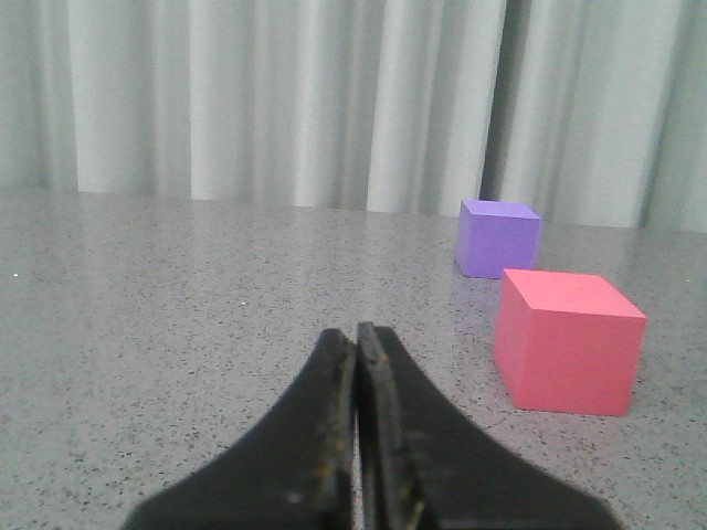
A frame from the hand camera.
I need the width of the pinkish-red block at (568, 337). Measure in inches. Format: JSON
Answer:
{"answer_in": 3.2}
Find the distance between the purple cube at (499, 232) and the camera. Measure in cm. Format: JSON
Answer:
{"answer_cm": 47.6}
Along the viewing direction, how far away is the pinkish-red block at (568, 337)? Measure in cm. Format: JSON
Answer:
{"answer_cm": 28.4}
